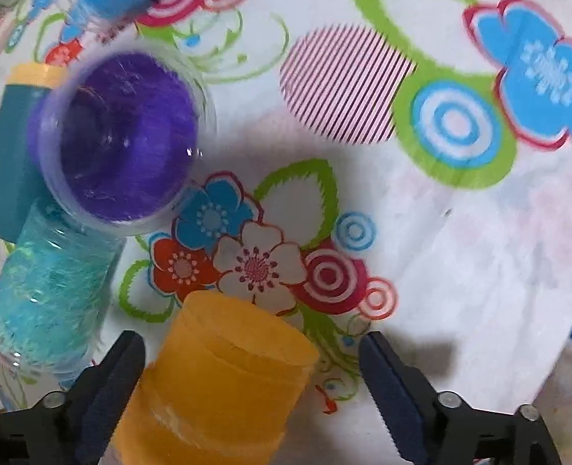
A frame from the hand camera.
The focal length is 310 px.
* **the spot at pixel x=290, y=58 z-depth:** 5.0 in
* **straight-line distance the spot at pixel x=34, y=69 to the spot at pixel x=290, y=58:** 5.4 in
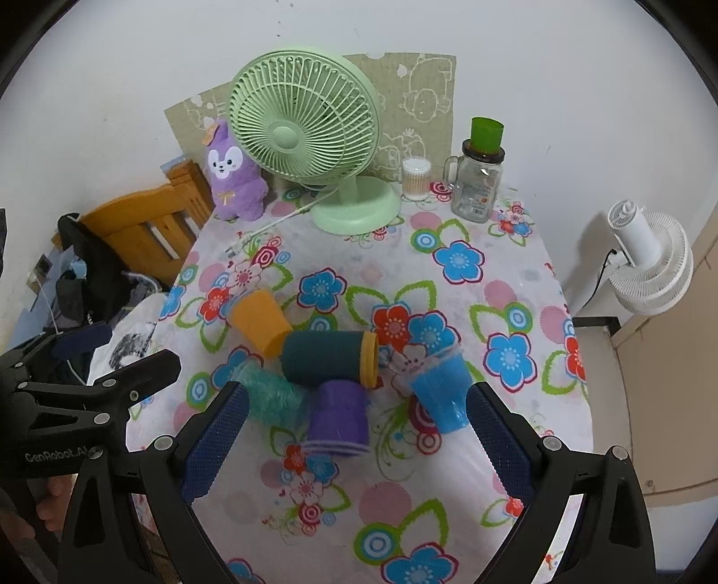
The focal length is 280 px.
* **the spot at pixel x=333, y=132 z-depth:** 10.6 in
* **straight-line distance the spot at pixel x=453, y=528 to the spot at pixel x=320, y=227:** 19.9 in
